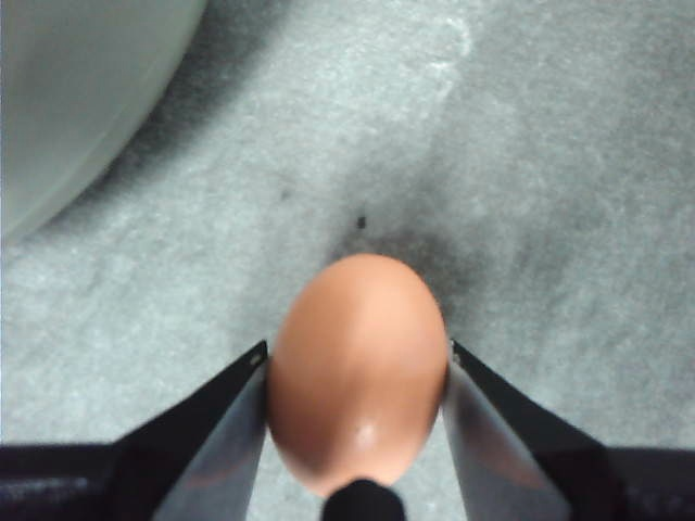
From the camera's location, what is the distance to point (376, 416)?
0.097 metres

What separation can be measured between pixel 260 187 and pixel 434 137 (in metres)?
0.053

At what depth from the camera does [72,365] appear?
0.510 feet

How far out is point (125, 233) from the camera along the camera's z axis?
0.152 metres

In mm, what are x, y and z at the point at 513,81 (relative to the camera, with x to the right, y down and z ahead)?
(44, -49, 136)

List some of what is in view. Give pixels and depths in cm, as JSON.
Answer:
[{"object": "egg", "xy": [358, 370], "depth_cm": 9.9}]

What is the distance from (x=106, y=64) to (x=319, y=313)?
68 mm

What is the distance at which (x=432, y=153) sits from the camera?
0.140 metres

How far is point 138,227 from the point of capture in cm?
15.1

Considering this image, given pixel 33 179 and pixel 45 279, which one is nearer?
pixel 33 179

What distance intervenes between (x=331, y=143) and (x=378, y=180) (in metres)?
0.018

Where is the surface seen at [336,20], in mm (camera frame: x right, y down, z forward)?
(-6, -69, 142)

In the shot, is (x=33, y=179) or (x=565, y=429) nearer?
(x=565, y=429)

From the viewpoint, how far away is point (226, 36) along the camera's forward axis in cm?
14.6

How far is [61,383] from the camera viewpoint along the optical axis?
0.512 ft

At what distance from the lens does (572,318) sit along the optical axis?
13.6 centimetres

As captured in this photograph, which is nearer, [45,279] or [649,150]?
[649,150]

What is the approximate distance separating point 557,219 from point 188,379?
118mm
